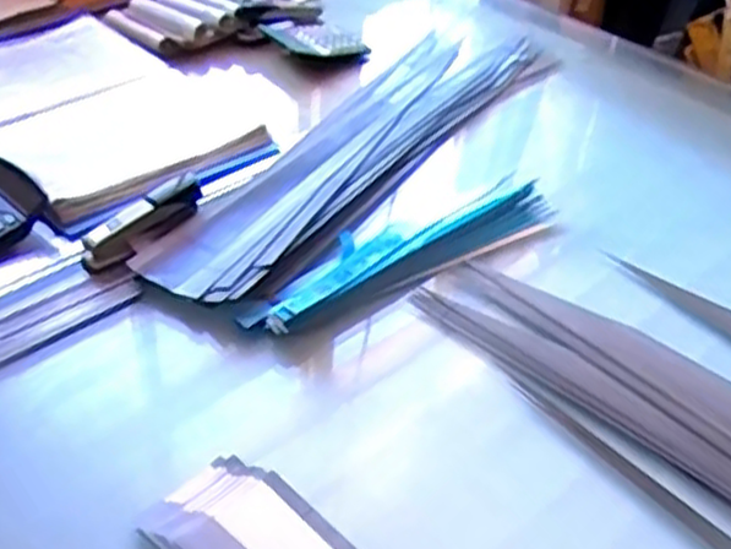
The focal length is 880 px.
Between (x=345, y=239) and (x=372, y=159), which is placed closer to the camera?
(x=345, y=239)

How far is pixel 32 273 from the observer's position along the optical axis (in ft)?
3.151

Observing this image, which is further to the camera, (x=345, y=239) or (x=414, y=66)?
(x=414, y=66)

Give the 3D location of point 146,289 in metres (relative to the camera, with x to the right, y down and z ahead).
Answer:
(-0.231, 0.016, 0.939)

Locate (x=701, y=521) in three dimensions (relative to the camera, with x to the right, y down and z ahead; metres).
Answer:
(0.291, 0.214, 0.760)

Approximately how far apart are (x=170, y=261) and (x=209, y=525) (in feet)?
1.103

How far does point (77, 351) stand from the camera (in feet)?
2.888

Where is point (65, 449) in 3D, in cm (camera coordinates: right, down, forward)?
(-28.0, 16.3, 83.2)

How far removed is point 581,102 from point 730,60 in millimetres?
1196

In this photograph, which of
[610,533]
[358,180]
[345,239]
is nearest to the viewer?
[610,533]

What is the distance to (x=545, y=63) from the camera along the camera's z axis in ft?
5.020

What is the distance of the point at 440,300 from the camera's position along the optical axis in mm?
946

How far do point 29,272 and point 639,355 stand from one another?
645 millimetres

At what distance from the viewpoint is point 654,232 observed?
1.095 metres

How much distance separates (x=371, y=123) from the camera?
49.33 inches

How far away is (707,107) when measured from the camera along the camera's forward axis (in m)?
1.482

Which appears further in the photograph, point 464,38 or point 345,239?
point 464,38

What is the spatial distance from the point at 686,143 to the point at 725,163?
2.51 inches

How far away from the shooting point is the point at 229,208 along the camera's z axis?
101.3 cm

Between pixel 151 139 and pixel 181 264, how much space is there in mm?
509

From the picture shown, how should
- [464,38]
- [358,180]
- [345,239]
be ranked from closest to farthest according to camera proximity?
1. [345,239]
2. [358,180]
3. [464,38]

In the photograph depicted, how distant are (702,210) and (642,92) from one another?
40.1 cm

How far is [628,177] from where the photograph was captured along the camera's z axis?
1162 mm
